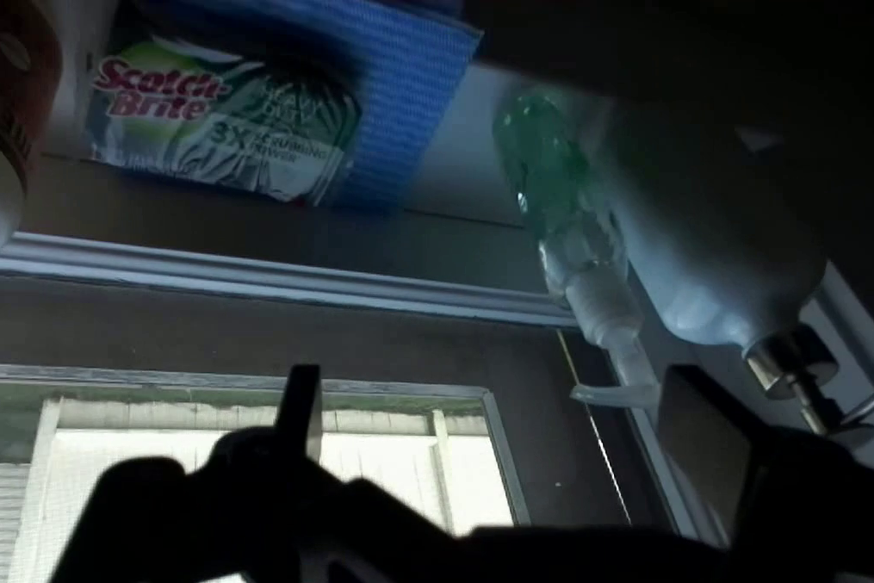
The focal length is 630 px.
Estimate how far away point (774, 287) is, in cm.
28.2
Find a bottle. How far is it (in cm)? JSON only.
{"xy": [566, 213], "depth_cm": 31.0}
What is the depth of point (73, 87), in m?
0.309
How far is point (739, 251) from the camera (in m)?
0.291
